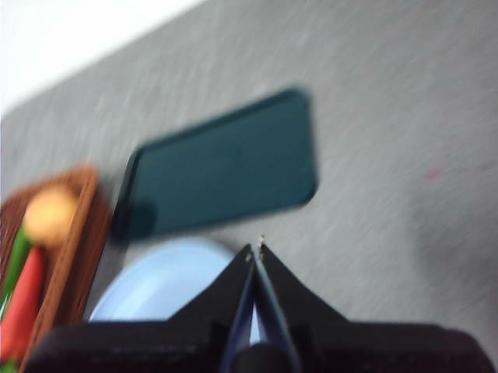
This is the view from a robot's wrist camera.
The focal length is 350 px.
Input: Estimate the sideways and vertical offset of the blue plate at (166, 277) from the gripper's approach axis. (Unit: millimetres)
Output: left 89mm, down 143mm
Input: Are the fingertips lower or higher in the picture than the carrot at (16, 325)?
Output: higher
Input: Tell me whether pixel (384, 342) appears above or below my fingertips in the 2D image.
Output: below
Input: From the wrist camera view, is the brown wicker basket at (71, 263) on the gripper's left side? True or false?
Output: true
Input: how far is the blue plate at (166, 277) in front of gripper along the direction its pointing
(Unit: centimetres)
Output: 19.3cm
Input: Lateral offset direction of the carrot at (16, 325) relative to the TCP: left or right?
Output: left
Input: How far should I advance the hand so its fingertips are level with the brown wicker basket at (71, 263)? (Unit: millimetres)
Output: 207mm
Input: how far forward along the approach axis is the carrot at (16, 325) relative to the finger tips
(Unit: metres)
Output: 0.196m
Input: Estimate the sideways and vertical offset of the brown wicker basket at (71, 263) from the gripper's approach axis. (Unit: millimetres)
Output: left 190mm, down 136mm
